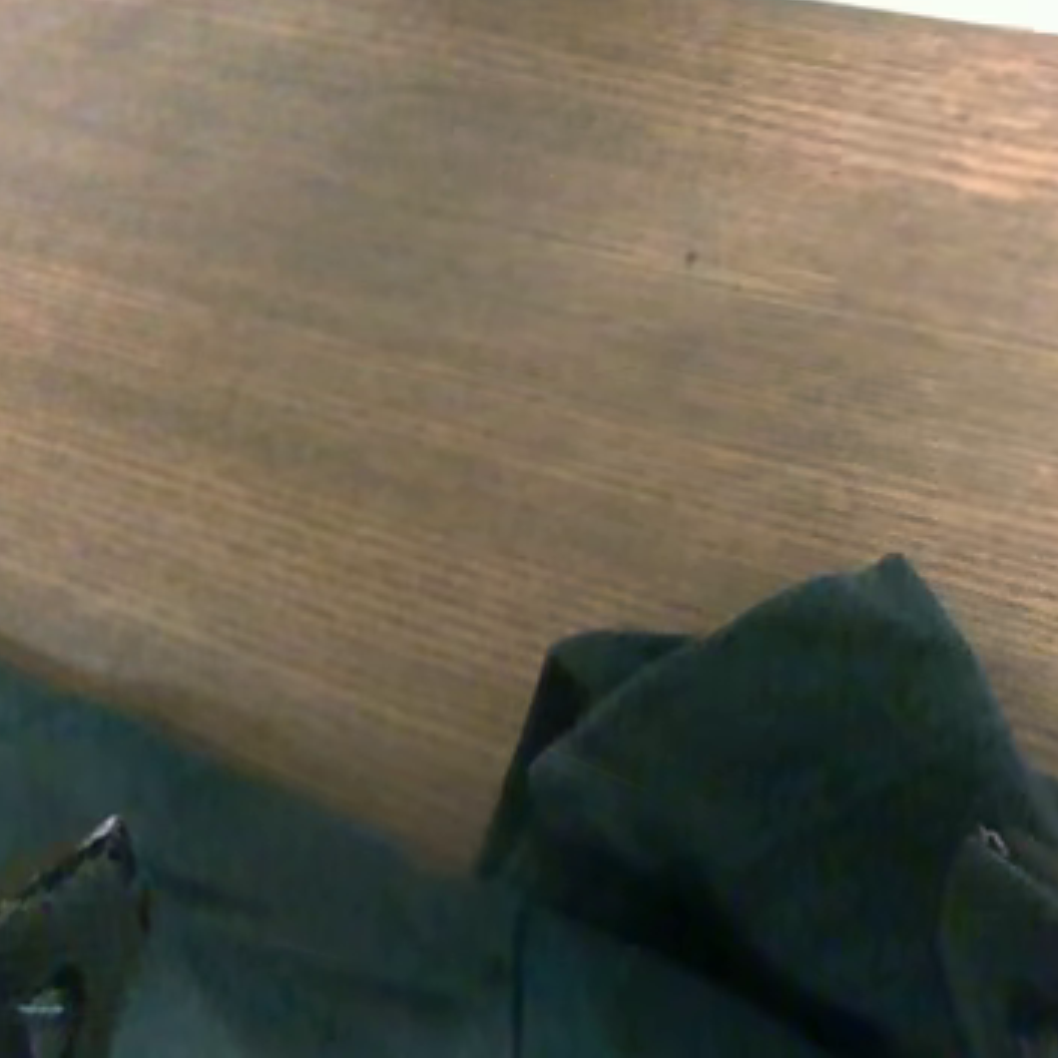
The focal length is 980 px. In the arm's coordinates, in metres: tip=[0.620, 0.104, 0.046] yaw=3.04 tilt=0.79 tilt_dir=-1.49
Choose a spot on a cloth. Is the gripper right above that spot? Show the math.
Cloth: pixel (743, 894)
Where the gripper would land: (591, 870)
Gap right in the picture: about 0.019 m
Gap up in the picture: about -0.003 m
Picture right, in the arm's axes = (cos(yaw), sin(yaw)) = (cos(3.04), sin(3.04)) = (-0.995, 0.101)
Picture up, in the arm's axes = (-sin(yaw), cos(yaw)) = (-0.101, -0.995)
Move = gap right * picture right + gap up * picture up = 0.019 * (-0.995, 0.101) + (-0.003) * (-0.101, -0.995) = (-0.019, 0.005) m
Target = tip + move = (0.620, 0.104) + (-0.019, 0.005) = (0.601, 0.109) m
Length of the move = sqrt((-0.019)^2 + 0.005^2) = 0.01965 m
Lined up (within 0.02 m)? 0.01965 < 0.02, so yes
